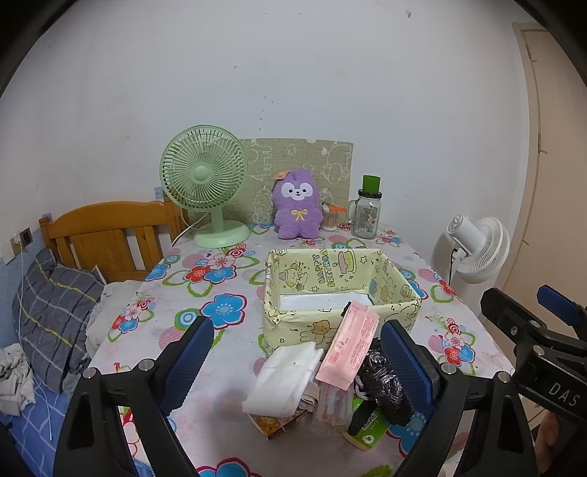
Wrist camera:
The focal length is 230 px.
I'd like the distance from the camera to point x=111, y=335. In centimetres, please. 28.0 cm
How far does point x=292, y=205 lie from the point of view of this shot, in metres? 0.621 m
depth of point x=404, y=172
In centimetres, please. 70.7 cm
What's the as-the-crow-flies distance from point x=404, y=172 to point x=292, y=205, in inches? 17.3 in
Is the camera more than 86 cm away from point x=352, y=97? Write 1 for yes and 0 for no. 0
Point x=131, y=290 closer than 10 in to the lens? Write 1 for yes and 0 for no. 0
